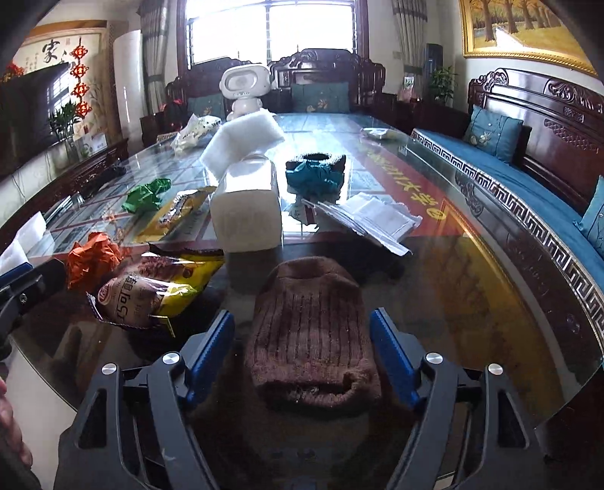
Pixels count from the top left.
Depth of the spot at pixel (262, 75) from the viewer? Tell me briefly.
About 0.844 meters.
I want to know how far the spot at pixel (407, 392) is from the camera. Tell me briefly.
Depth: 0.062 meters.
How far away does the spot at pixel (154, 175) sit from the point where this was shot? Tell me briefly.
Somewhere near 0.381 meters.
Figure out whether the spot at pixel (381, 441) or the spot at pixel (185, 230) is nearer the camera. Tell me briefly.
The nearer one is the spot at pixel (381, 441).
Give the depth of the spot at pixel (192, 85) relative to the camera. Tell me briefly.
1.728 meters from the camera.
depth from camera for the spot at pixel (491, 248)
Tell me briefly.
0.178 meters, roughly.
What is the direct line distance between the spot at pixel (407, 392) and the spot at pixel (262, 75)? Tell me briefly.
Estimated: 1.201 meters.
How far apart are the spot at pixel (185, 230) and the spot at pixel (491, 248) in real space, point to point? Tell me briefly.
About 0.315 meters, straight-line.
